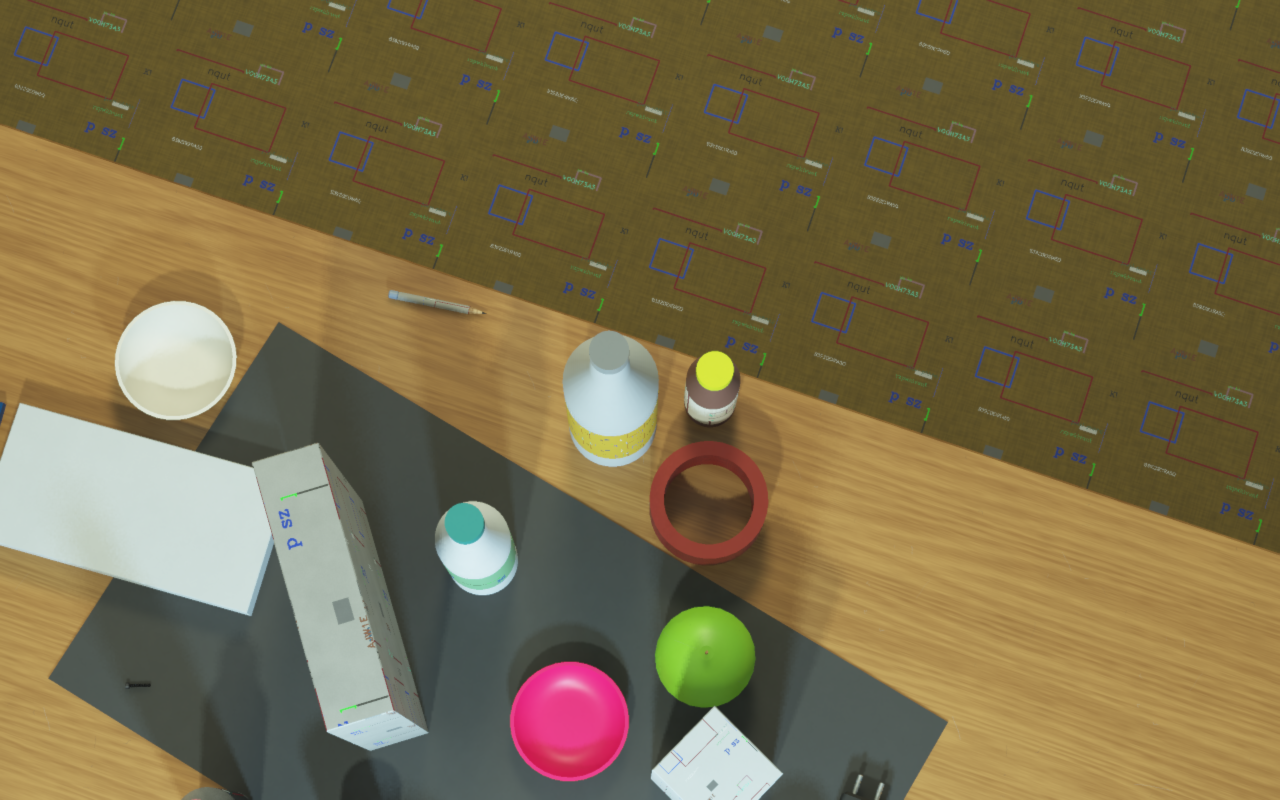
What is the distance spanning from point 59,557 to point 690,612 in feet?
1.756

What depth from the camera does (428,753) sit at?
2.040m

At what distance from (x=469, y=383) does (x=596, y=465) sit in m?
0.132

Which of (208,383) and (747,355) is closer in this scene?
(208,383)

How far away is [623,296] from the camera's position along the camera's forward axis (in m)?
3.013

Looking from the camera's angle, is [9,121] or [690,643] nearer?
[690,643]

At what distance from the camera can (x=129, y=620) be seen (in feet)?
6.760

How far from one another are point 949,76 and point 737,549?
1212 mm

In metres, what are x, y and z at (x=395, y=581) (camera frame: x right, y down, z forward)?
(-0.209, 0.155, 2.067)

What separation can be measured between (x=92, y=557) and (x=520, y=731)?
390 mm

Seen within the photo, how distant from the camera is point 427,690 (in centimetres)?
205.0

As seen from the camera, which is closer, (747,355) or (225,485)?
(225,485)

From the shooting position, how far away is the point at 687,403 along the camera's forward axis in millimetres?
2053

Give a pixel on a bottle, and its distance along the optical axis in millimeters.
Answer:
(476, 547), 1883 millimeters

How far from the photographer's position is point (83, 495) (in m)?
2.055

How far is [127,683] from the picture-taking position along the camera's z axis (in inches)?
80.52

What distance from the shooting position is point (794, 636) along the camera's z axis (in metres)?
2.059

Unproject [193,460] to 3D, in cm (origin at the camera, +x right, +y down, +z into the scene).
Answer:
(-38.0, 5.1, 206.1)
